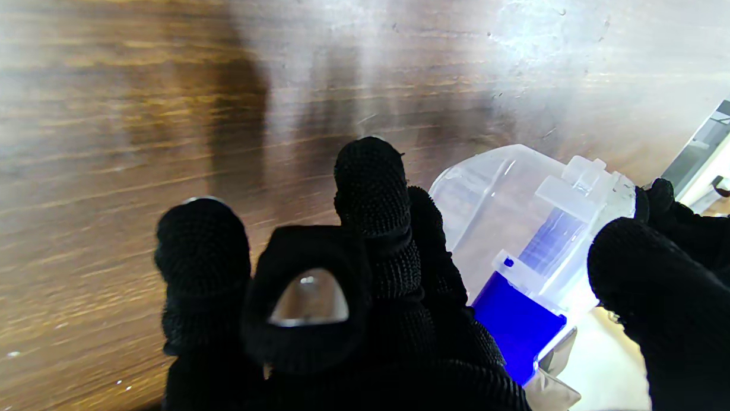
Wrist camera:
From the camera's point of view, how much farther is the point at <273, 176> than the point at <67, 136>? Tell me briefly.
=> By about 0.045 meters.
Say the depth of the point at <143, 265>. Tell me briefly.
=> The camera is 0.124 meters from the point at <143, 265>.
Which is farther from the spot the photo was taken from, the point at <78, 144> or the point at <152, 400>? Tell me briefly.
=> The point at <152, 400>, it's more distant.
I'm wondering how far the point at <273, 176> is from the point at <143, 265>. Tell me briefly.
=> Close to 0.059 meters.
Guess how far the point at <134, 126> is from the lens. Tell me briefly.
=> That's 0.094 meters.
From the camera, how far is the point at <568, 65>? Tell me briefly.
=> The point at <568, 65> sits about 0.200 meters away.
